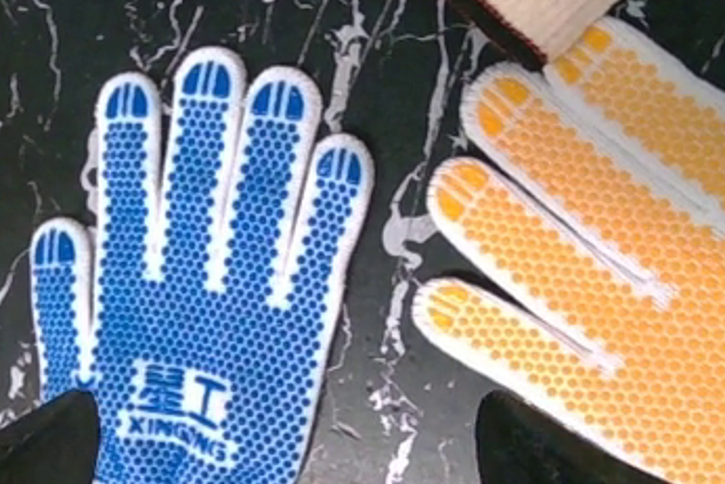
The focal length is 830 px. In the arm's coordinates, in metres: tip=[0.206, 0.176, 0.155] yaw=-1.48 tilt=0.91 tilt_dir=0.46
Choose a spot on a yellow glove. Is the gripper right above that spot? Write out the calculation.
Yellow glove: at (677, 313)
Spot straight below the gripper: (466, 346)
Error right in the image ≈ 0.063 m
Error up in the image ≈ 0.013 m
Image right, in the arm's axes = (cos(yaw), sin(yaw)) = (cos(-1.48), sin(-1.48)) = (0.091, -0.996)
Image up, in the arm's axes = (-sin(yaw), cos(yaw)) = (0.996, 0.091)
Move = error right × image right + error up × image up = 0.063 × (0.091, -0.996) + 0.013 × (0.996, 0.091) = (0.019, -0.062) m
New position = tip + move = (0.206, 0.176) + (0.019, -0.062) = (0.225, 0.114) m
Length of the move = √(0.019² + (-0.062)²) = 0.065 m
Lined up (within 0.02 m)? 0.065 ≥ 0.02, so no
